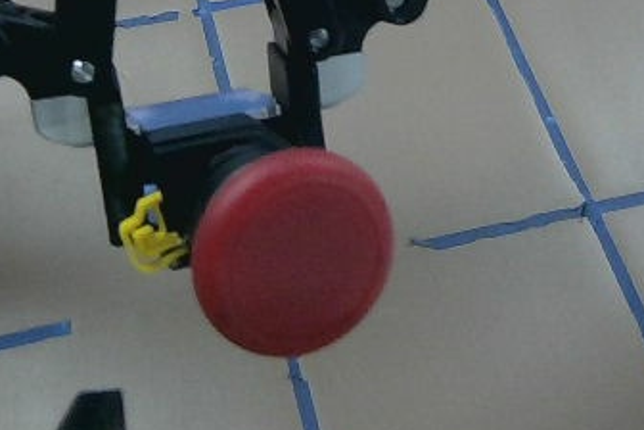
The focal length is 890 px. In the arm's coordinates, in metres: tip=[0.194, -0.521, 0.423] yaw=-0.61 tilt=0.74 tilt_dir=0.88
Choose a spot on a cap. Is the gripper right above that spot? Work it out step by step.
Cap: pixel (290, 252)
Spot straight below the gripper: below the picture
Error right in the picture ≈ -0.018 m
Error up in the picture ≈ 0.023 m
Picture right, in the arm's axes = (cos(yaw), sin(yaw)) = (cos(-0.61), sin(-0.61)) = (0.820, -0.573)
Picture up, in the arm's axes = (-sin(yaw), cos(yaw)) = (0.573, 0.820)
Move = error right × picture right + error up × picture up = -0.018 × (0.820, -0.573) + 0.023 × (0.573, 0.820) = (-0.002, 0.029) m
Goal = tip + move = (0.194, -0.521) + (-0.002, 0.029) = (0.192, -0.492) m
Distance to move = √((-0.002)² + 0.029²) = 0.029 m
Lined up (within 0.02 m)? 0.029 ≥ 0.02, so no
